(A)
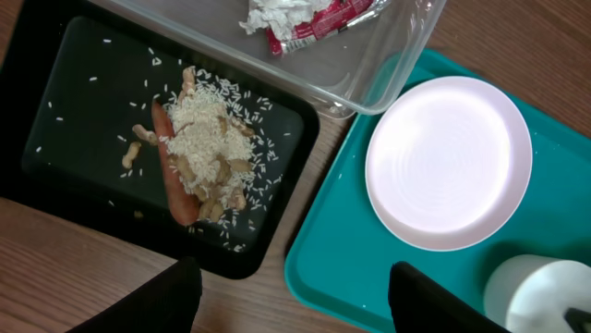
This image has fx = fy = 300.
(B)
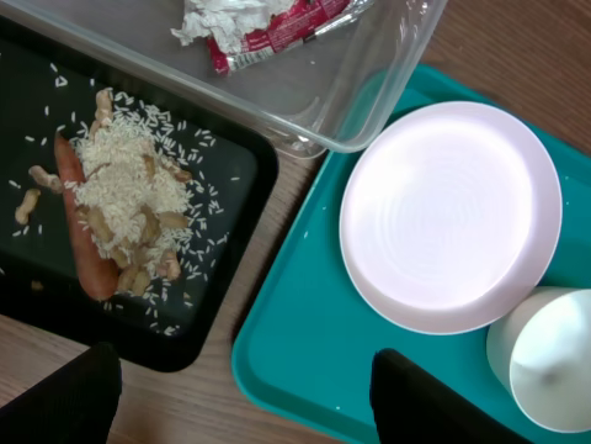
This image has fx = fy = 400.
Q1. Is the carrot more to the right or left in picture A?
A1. left

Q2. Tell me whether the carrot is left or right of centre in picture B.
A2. left

